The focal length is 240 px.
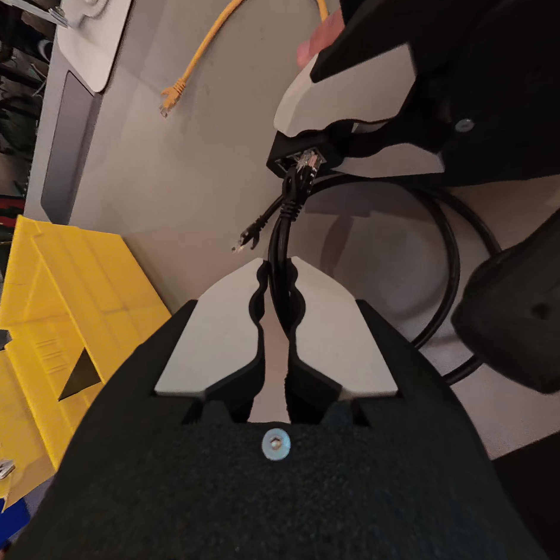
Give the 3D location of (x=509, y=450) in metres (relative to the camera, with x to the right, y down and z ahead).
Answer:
(0.152, 0.114, 0.160)

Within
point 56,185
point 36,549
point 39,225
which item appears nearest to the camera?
point 36,549

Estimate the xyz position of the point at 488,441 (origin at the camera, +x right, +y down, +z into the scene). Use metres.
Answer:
(0.142, 0.111, 0.164)

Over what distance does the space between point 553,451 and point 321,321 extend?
0.202 m

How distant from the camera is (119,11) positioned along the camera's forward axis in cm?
29.5

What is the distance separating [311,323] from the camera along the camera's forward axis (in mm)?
84

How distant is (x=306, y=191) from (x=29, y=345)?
0.461 metres

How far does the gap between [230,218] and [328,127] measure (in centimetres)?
15.1

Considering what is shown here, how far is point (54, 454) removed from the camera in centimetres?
29.6

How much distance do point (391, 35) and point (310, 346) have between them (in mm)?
102

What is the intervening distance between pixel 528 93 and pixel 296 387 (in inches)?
4.55

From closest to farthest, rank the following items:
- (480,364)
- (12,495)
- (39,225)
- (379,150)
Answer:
(379,150)
(480,364)
(39,225)
(12,495)

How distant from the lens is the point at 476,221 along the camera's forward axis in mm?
151

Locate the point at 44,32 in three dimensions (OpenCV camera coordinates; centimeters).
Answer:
(-139.1, -146.0, 140.1)

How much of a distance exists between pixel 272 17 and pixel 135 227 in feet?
0.925

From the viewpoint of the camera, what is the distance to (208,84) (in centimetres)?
24.7

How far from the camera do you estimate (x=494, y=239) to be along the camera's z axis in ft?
0.490

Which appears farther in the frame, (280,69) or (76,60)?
(76,60)

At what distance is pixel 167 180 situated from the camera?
0.293 meters

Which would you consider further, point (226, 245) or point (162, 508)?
point (226, 245)

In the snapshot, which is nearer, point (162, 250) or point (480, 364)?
point (480, 364)

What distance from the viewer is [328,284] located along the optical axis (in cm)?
10.3

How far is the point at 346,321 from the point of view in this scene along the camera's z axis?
0.084 meters
